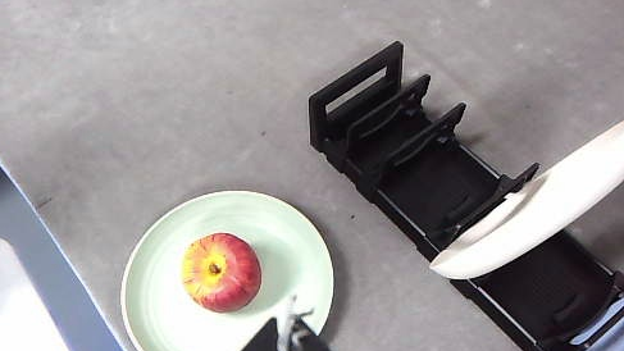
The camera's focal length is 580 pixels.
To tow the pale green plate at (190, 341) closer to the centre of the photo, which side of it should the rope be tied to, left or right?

right

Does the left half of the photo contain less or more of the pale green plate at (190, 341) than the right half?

more

